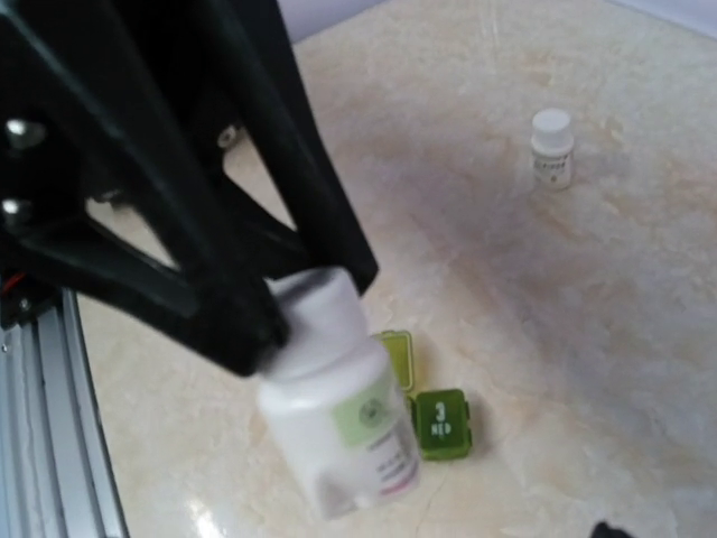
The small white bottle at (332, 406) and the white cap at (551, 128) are 36.7 centimeters apart.
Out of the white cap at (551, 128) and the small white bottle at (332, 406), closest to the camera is the small white bottle.
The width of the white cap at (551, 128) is 2.8 centimeters.
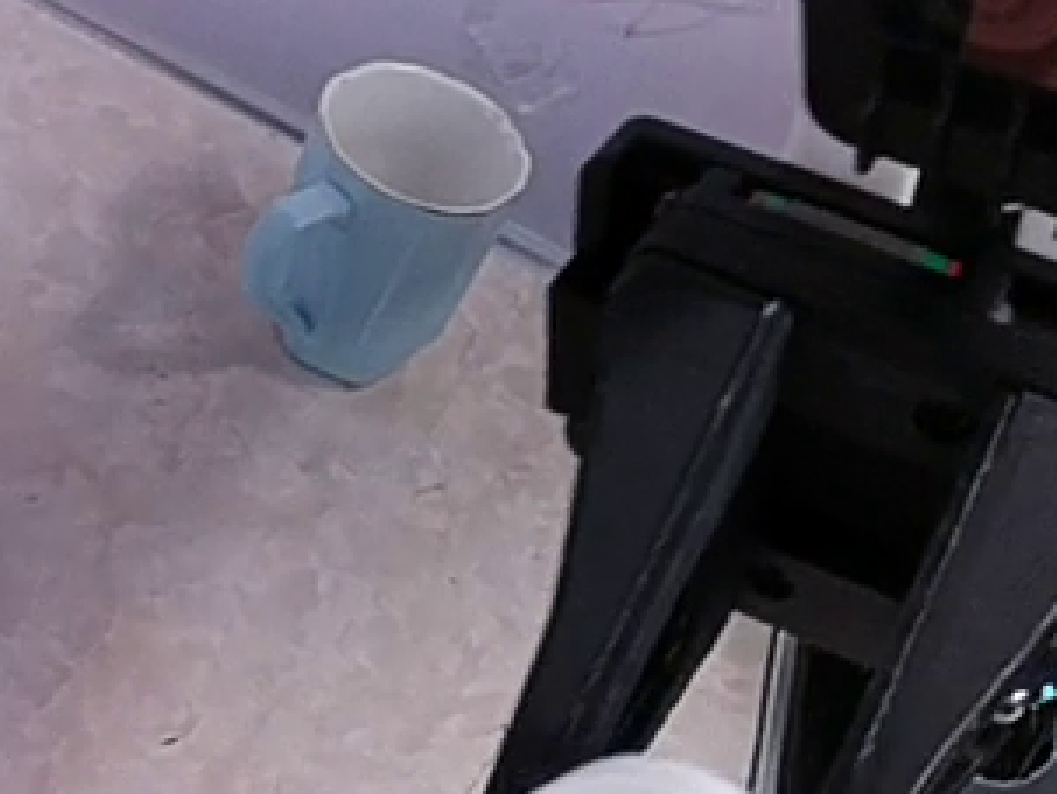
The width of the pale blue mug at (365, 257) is 7.4 centimeters.
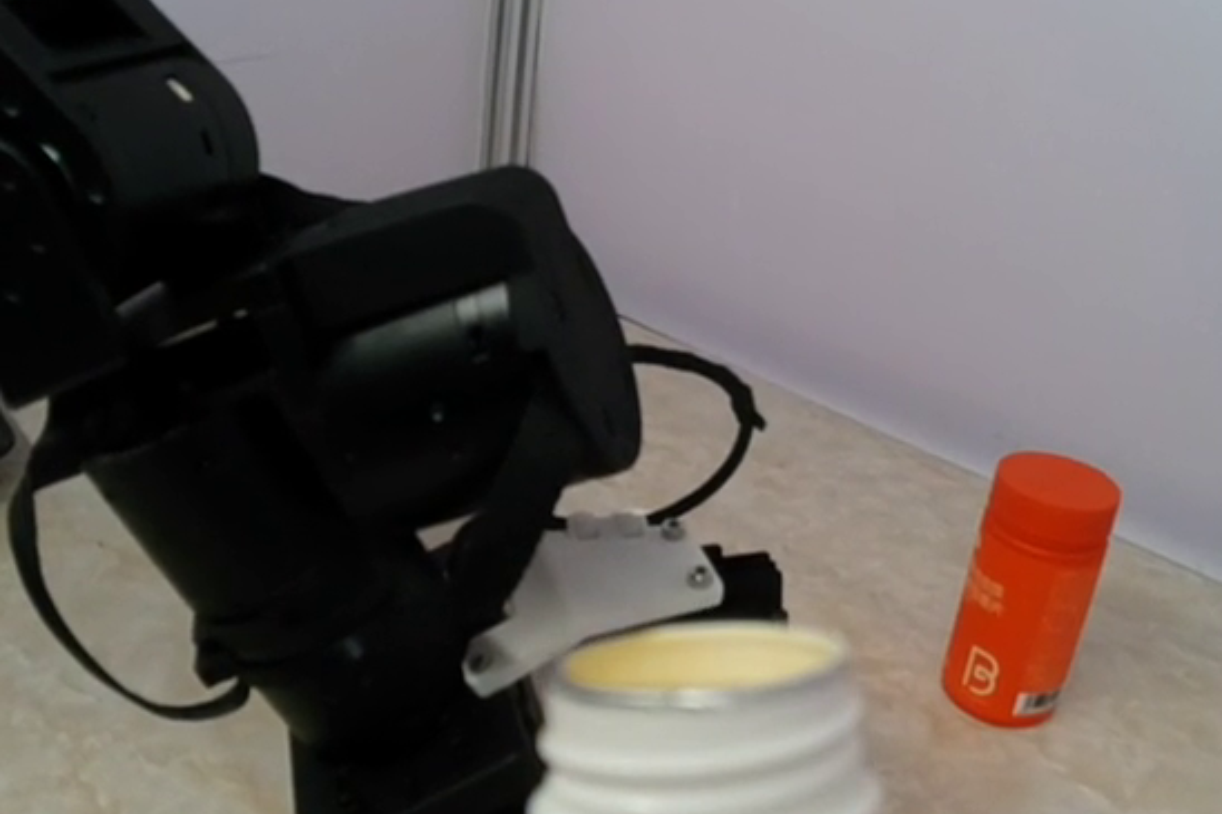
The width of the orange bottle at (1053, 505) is 5.1 centimeters.
